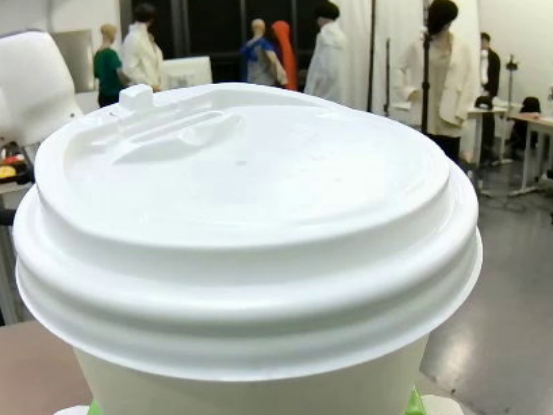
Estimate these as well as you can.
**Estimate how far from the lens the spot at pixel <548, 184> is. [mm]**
About 4925 mm

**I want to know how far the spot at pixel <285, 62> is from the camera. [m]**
About 5.60 m

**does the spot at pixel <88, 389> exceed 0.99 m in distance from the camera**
No

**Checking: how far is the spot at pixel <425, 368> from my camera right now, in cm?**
About 219 cm

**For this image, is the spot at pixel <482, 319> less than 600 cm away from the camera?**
Yes

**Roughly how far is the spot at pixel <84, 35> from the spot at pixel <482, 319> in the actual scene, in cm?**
About 559 cm

